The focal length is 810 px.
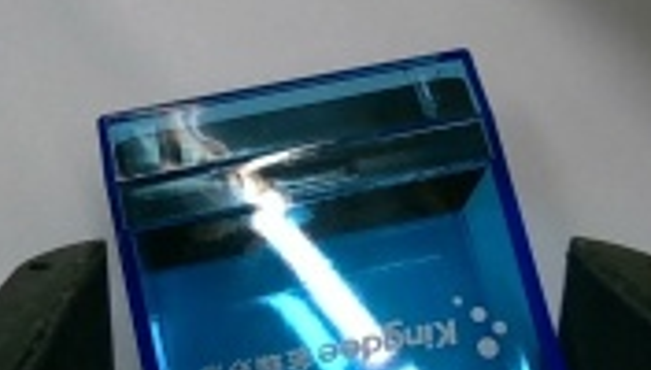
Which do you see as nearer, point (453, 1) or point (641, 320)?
point (641, 320)

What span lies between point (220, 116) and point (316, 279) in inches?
0.95

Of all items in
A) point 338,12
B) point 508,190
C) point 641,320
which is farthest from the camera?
point 338,12

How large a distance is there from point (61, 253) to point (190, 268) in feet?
0.050

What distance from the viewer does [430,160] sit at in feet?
0.330

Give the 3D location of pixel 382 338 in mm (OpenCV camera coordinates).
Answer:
(7, 18, 93)

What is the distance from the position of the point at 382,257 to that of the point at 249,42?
0.167 ft

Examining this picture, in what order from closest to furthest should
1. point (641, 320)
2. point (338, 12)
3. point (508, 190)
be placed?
point (641, 320)
point (508, 190)
point (338, 12)

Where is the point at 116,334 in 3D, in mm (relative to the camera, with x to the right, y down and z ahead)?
(-26, 19, 98)

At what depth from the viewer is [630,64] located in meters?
0.133

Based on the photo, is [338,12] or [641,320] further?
[338,12]

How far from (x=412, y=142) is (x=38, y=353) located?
53 mm

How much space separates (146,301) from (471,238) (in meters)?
0.039

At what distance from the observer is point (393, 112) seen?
0.338 ft

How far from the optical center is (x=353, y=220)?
0.098 metres

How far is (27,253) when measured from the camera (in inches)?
4.51

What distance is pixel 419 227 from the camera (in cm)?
9.8

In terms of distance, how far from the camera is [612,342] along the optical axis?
8.4 centimetres

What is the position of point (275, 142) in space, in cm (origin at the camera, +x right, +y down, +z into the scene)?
(-0.6, -0.5, 10.0)

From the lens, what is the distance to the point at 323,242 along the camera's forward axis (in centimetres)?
9.6

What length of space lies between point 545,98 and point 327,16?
0.037 metres

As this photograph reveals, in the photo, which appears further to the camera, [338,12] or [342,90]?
[338,12]

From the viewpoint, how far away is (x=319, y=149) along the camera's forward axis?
0.100m
